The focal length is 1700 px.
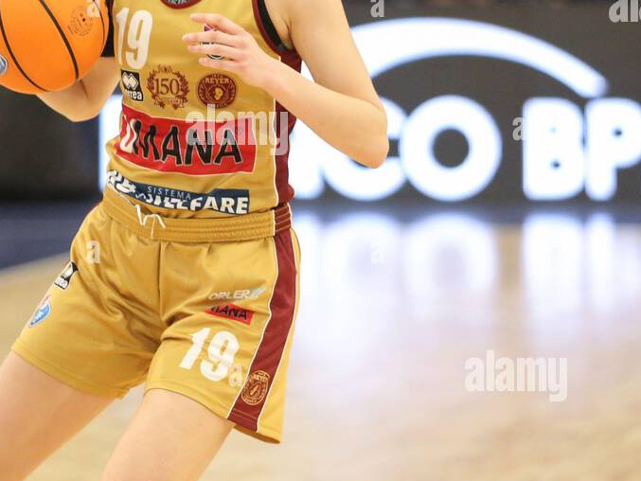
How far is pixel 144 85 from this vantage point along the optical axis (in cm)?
305

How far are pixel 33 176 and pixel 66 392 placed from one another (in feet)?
30.2

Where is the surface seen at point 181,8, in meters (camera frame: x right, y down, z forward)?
(-0.25, -0.41, 3.01)

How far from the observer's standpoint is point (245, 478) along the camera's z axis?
489cm

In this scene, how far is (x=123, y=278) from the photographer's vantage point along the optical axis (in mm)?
3042

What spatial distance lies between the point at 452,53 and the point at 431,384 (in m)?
5.94

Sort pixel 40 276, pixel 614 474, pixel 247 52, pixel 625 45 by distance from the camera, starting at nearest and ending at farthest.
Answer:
1. pixel 247 52
2. pixel 614 474
3. pixel 40 276
4. pixel 625 45

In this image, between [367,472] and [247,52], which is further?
[367,472]

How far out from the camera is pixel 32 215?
1161 centimetres

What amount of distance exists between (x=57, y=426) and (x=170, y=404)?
10.9 inches

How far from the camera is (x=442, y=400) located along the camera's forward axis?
600 cm

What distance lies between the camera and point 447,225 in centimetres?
1099

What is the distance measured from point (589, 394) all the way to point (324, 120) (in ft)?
11.3

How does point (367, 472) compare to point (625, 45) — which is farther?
point (625, 45)

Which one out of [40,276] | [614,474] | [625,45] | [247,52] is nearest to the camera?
[247,52]

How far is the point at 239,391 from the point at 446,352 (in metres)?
3.98

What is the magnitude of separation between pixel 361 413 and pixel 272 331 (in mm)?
2806

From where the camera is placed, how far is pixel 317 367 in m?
6.55

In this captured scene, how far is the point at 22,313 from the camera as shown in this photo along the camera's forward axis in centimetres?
769

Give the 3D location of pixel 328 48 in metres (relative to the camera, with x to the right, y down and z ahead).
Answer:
(0.01, -0.33, 2.96)

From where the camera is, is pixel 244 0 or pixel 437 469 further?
pixel 437 469

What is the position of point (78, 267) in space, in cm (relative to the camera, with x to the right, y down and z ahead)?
(-44, 5, 311)

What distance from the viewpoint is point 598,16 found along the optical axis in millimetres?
11902
